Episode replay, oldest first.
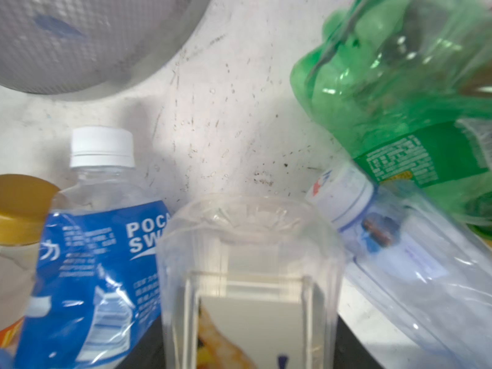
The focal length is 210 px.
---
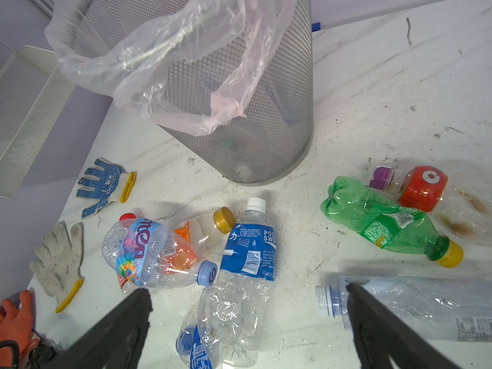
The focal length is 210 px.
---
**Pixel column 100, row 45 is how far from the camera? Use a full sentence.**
Measured from the camera, pixel column 100, row 45 is 0.241 meters away.

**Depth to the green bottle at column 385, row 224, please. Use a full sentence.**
By my estimate, the green bottle at column 385, row 224 is 0.267 meters from the camera.

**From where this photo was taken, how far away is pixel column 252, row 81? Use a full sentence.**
Measured from the camera, pixel column 252, row 81 is 0.166 meters away.

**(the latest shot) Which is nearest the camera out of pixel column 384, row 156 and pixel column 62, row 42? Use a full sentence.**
Of pixel column 62, row 42 and pixel column 384, row 156, the one nearer the lens is pixel column 62, row 42.

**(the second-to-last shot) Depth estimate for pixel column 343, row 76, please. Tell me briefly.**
The depth of pixel column 343, row 76 is 0.071 meters.

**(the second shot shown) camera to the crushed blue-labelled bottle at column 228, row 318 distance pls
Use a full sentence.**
The distance from the camera to the crushed blue-labelled bottle at column 228, row 318 is 0.248 meters.

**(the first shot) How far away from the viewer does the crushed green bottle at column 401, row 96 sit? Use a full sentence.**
The crushed green bottle at column 401, row 96 lies at roughly 0.075 meters from the camera.

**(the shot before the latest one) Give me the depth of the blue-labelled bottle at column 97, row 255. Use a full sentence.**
The photo places the blue-labelled bottle at column 97, row 255 at a depth of 0.098 meters.

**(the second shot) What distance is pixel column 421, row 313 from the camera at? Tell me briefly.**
The camera depth at pixel column 421, row 313 is 0.214 meters.

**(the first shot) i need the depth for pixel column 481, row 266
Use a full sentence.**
The estimated depth of pixel column 481, row 266 from the camera is 0.091 meters.

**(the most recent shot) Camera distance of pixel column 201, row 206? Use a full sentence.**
The distance between the lens and pixel column 201, row 206 is 0.420 meters.

